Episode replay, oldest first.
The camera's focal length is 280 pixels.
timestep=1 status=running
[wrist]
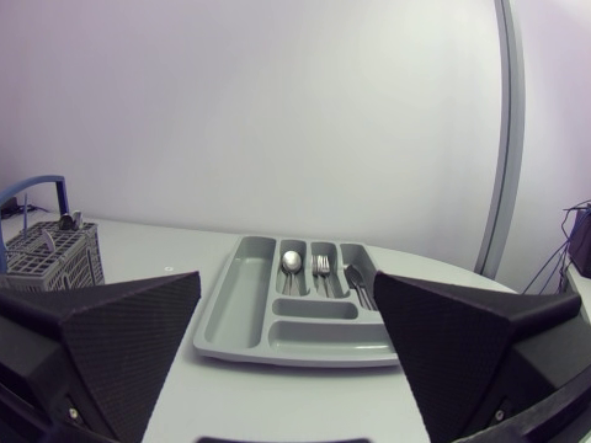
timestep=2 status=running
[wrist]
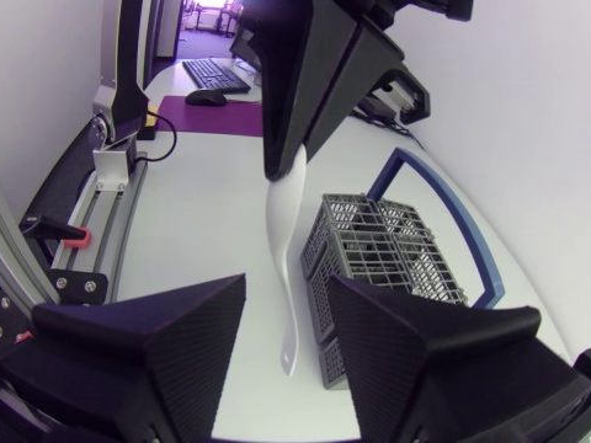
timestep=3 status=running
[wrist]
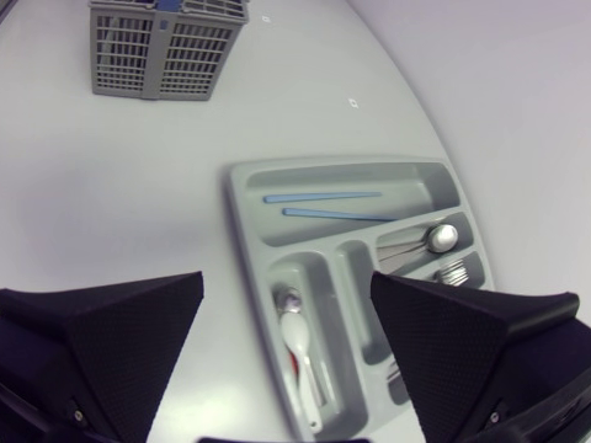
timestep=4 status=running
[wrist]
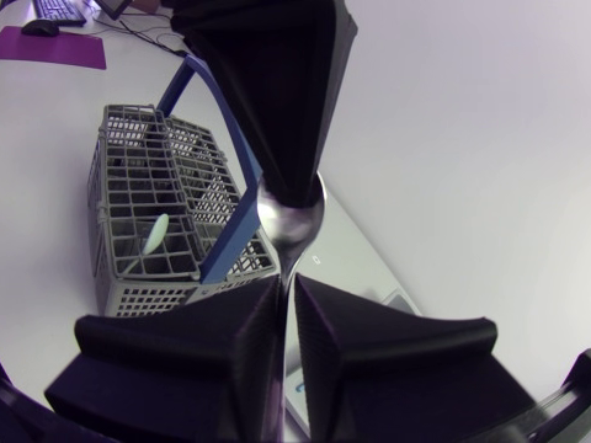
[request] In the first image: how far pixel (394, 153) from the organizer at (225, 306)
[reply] It comes to 61.8 cm.
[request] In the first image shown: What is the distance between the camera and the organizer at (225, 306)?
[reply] Close to 43.1 cm.
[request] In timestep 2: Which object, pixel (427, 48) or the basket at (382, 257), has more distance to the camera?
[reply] Pixel (427, 48) is the farther one.
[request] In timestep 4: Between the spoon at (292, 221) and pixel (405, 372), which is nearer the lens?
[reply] It looks like pixel (405, 372) is nearer.
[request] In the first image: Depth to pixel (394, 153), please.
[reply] I'd estimate 76.1 cm.
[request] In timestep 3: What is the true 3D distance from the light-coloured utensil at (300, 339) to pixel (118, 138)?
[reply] roughly 26.2 cm
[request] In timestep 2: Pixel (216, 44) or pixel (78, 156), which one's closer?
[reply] Pixel (78, 156) is the nearer one.
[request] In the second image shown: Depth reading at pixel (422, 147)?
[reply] Its depth is about 96.0 cm.
